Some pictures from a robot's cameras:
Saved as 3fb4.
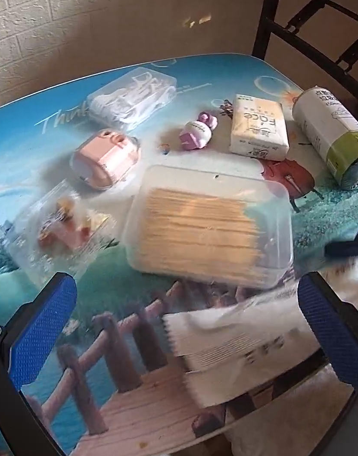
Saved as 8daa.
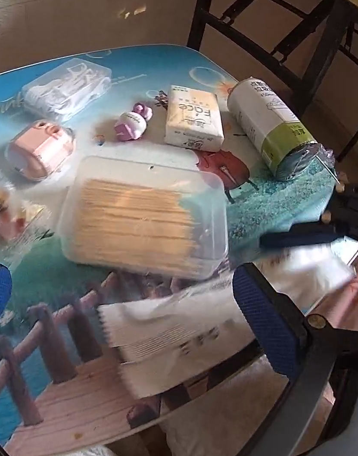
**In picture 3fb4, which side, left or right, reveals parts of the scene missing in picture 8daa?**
left

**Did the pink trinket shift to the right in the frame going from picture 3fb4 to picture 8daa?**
no

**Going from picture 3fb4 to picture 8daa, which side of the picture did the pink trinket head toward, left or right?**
left

